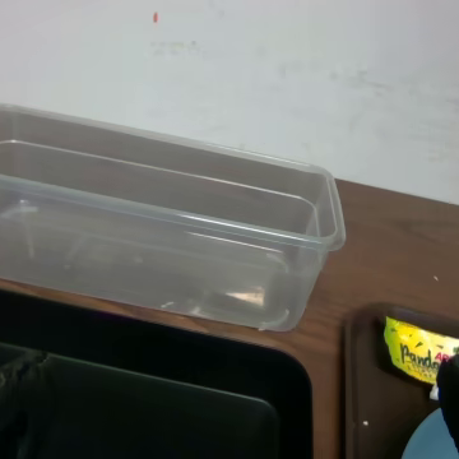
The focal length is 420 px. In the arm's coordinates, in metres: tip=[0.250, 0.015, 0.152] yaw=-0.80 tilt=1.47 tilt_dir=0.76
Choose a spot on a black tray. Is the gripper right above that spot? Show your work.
Black tray: at (172, 393)
Where the gripper would land: below the picture
Error right in the picture ≈ -0.020 m
Error up in the picture ≈ 0.109 m
Picture right, in the arm's axes = (cos(yaw), sin(yaw)) = (cos(-0.80), sin(-0.80)) = (0.697, -0.717)
Picture up, in the arm's axes = (-sin(yaw), cos(yaw)) = (0.717, 0.697)
Move = error right × picture right + error up × picture up = -0.020 × (0.697, -0.717) + 0.109 × (0.717, 0.697) = (0.064, 0.090) m
New position = tip + move = (0.250, 0.015) + (0.064, 0.090) = (0.314, 0.105) m
Distance to move = √(0.064² + 0.090²) = 0.110 m
Lined up (within 0.02 m)? 0.110 ≥ 0.02, so no
